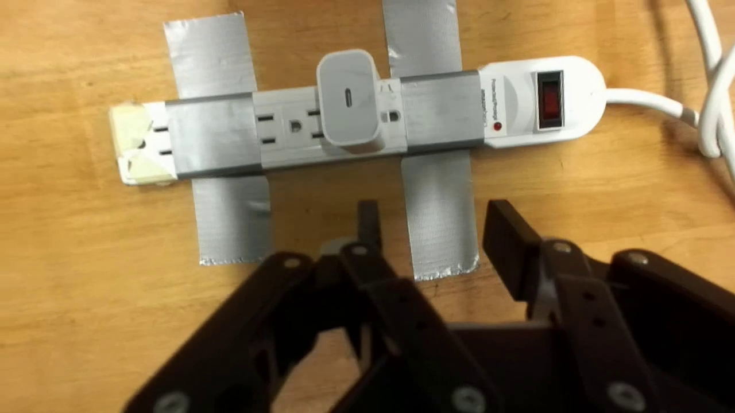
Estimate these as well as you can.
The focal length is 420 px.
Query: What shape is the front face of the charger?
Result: A rounded rectangle
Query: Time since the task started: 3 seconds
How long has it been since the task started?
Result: 3 seconds
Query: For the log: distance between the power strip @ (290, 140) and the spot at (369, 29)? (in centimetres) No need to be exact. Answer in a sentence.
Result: Taking depth into account, the power strip @ (290, 140) and the spot at (369, 29) are 9 centimetres apart.
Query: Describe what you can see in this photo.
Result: A white power strip is held to a wooden surface with two bands of silver tape, and a white charger is plugged into it. A white cord runs from the strip's right end. Black gripper parts reach in from the bottom of the view.
